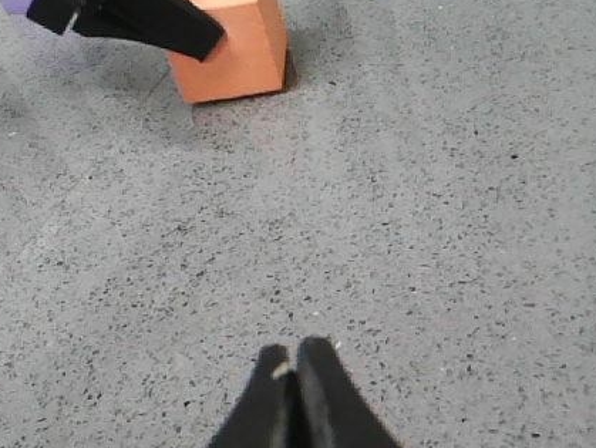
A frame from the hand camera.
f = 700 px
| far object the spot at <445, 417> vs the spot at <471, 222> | The spot at <471, 222> |
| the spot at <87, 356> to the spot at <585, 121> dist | 26.1 centimetres |
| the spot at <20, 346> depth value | 32.3 centimetres |
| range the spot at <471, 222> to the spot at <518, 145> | 5.6 centimetres |
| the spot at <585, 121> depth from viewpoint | 34.7 centimetres |
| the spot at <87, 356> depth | 31.0 centimetres |
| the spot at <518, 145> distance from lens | 34.5 centimetres |
